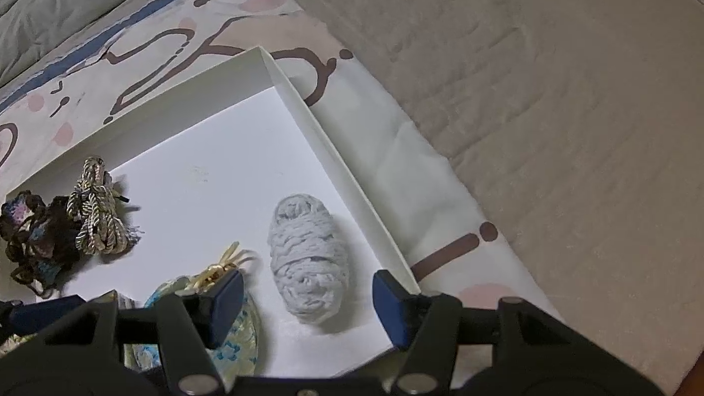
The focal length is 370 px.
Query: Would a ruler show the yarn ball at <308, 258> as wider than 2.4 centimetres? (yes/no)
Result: Yes
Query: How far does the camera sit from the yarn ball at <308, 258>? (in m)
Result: 0.207 metres from the camera.
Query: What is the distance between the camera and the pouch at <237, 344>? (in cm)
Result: Its depth is about 20.3 centimetres.
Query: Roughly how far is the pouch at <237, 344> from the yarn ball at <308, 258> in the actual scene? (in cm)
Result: Best guess: 6.7 centimetres.
